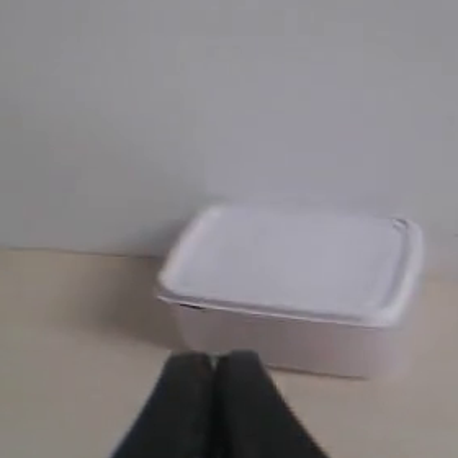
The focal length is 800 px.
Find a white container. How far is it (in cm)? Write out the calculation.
Position in the image: (309, 288)
Endpoints: (163, 271), (410, 302)
Size in the image = √((410 − 163)² + (302 − 271)²) = 249 px
Physical size ≈ 20.3 cm
Depth = focal length × physical size ÷ size in the image = 800 × 20.3 ÷ 249 = 65.2 cm
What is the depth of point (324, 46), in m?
0.596
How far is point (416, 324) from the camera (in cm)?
66.1
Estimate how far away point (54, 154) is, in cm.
73.8
